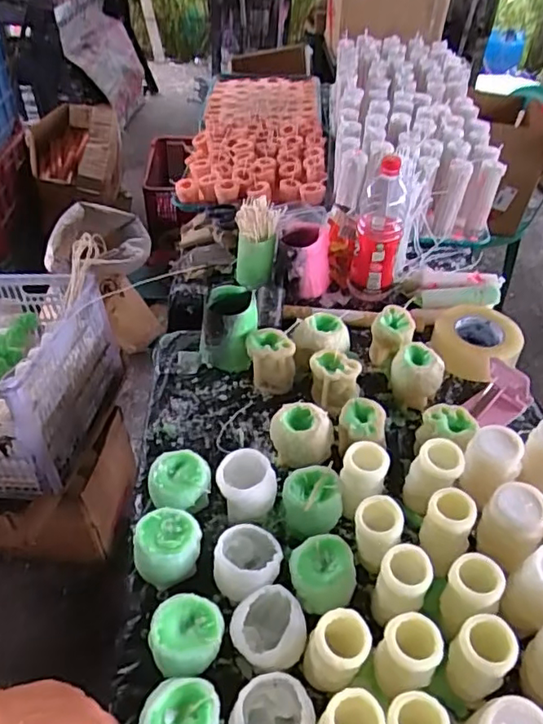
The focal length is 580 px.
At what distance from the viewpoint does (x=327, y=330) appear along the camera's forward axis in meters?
0.870

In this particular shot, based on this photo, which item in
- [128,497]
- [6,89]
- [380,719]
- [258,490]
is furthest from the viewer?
[6,89]

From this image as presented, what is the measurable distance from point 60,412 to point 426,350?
0.646 metres

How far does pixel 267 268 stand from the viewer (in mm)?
1049

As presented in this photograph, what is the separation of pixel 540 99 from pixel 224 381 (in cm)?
177.7

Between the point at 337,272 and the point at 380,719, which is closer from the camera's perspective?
the point at 380,719

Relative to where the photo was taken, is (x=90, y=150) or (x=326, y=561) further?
(x=90, y=150)

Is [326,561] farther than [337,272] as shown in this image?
No

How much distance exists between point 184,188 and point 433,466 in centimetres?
82.9

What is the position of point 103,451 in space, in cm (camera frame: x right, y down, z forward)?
(-36.6, 19.5, 125.9)

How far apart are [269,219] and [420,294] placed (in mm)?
294

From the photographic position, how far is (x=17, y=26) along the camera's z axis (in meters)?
2.175

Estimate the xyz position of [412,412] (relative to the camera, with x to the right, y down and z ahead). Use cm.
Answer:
(21.0, 7.5, 86.1)

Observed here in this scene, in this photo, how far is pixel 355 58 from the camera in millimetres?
1625

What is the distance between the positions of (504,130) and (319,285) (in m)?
1.226

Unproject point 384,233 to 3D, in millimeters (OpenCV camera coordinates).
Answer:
(190, -217, 973)

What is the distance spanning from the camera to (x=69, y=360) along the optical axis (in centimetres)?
105.9

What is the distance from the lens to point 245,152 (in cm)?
133.9

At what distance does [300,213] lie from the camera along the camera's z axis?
1.086 meters

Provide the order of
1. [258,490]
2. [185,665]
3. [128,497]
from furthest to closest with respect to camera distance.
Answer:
[128,497]
[258,490]
[185,665]

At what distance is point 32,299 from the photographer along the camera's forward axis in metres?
1.214

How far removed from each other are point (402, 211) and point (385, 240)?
0.174 ft

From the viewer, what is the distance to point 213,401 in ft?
2.813
